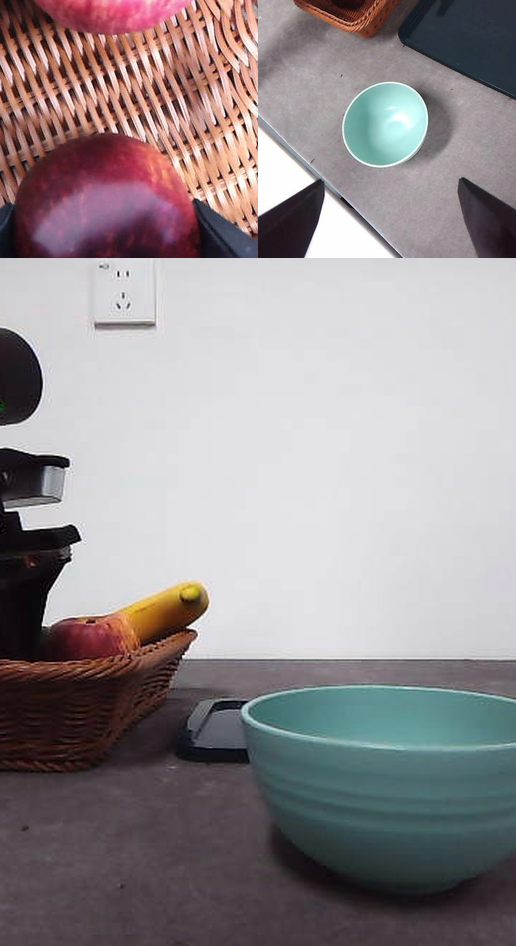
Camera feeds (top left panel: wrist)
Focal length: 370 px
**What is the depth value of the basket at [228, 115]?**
0.164 metres

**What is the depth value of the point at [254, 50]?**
0.147 metres

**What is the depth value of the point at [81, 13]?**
0.099 metres

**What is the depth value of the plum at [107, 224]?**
0.093 metres

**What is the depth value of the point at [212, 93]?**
0.161 metres

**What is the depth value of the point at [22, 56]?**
0.154 metres

